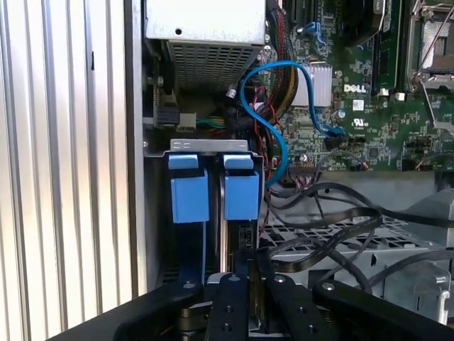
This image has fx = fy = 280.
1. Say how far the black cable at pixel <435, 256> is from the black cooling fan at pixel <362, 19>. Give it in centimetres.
20.8
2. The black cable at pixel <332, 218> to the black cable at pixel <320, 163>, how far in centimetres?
6.9
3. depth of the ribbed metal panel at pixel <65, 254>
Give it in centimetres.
29.7
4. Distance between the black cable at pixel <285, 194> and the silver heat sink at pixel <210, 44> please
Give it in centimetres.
20.0
